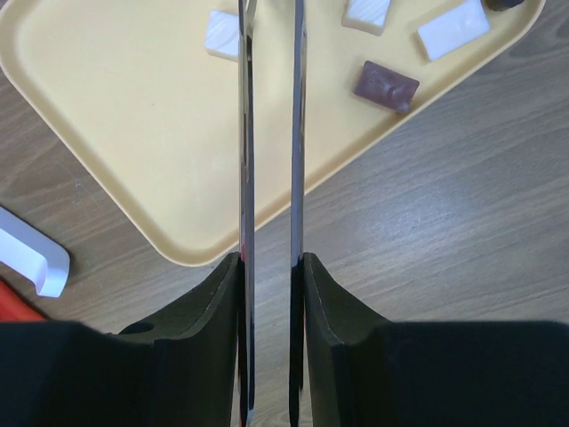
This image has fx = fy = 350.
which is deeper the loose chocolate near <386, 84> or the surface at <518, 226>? The surface at <518, 226>.
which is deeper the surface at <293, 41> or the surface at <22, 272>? The surface at <22, 272>.
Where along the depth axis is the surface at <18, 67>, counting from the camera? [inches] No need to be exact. Around 10 in.
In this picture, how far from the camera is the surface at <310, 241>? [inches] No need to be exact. Around 10 in.
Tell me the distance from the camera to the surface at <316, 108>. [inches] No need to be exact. Around 9 in.
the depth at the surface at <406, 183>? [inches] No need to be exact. Around 10 in.
